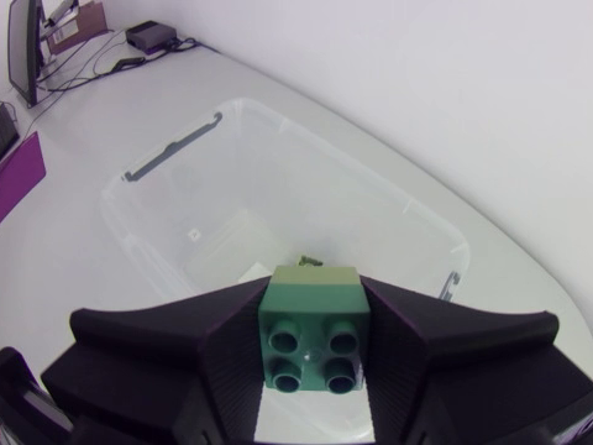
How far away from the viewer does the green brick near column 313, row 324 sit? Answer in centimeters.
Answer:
I'd estimate 8.0 centimeters.
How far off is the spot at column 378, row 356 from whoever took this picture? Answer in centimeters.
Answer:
6.9 centimeters, roughly.
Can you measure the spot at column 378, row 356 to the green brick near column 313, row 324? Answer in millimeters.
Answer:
It's about 22 millimeters.
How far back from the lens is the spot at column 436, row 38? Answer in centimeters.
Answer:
The camera is 32.1 centimeters from the spot at column 436, row 38.
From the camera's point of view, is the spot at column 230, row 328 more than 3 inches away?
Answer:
Nope.
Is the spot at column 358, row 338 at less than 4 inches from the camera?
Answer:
Yep.
